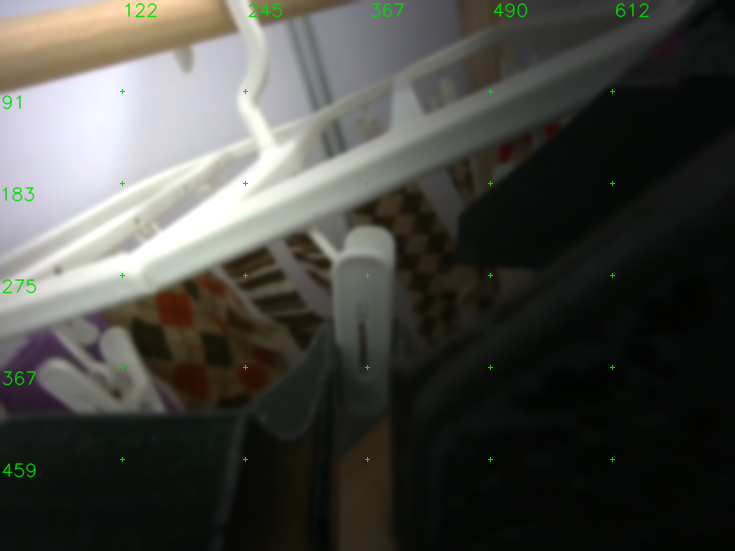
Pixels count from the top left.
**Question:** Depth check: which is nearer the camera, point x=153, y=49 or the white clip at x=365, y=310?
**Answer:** The white clip at x=365, y=310

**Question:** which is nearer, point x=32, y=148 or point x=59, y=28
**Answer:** Point x=59, y=28

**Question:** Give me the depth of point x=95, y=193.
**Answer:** Approximately 47.0 cm

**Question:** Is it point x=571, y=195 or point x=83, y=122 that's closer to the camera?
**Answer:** Point x=571, y=195

